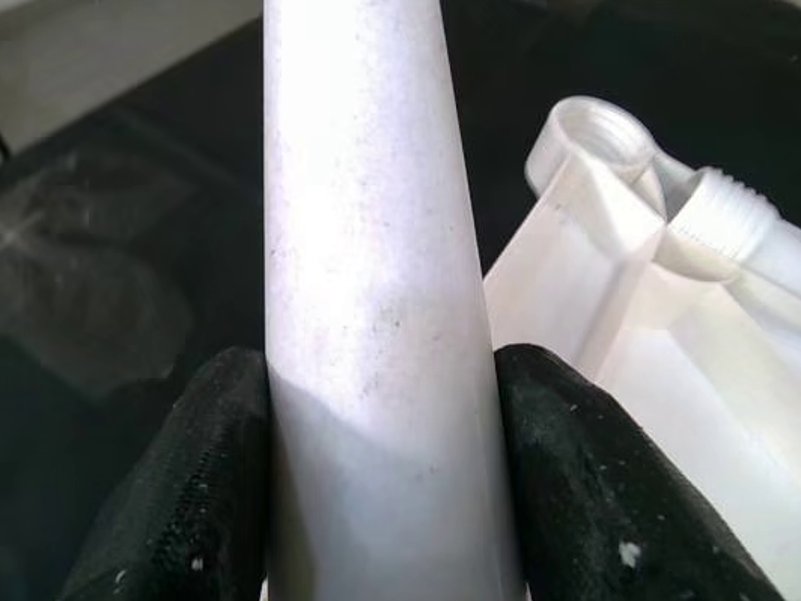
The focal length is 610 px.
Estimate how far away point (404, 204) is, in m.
0.084
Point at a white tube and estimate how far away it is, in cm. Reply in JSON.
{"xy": [395, 565], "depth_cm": 7.1}
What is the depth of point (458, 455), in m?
0.075
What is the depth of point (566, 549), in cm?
6.5
